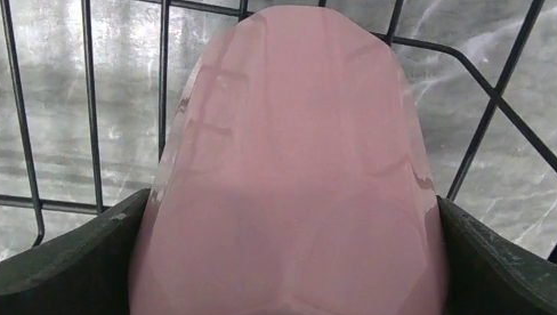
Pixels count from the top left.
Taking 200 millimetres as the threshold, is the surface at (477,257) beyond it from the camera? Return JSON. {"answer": false}
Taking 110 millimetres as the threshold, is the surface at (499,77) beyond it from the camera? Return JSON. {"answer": true}
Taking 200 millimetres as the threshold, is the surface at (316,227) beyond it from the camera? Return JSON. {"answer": false}
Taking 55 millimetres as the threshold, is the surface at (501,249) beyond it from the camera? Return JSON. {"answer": true}
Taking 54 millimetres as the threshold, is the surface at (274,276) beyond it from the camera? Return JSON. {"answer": true}
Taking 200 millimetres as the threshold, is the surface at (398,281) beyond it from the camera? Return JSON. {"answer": false}
